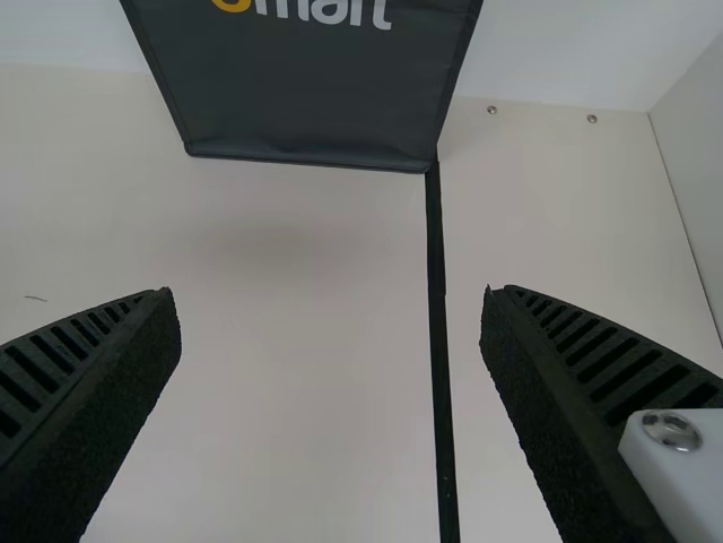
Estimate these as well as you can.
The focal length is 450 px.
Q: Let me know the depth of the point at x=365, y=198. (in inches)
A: 20.5 in
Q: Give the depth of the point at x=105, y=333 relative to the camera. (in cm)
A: 9.4 cm
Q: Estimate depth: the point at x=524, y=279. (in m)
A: 0.492 m
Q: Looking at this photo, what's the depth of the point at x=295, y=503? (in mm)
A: 382 mm
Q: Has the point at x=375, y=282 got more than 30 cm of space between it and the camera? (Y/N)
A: Y
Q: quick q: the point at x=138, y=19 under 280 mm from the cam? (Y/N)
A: N
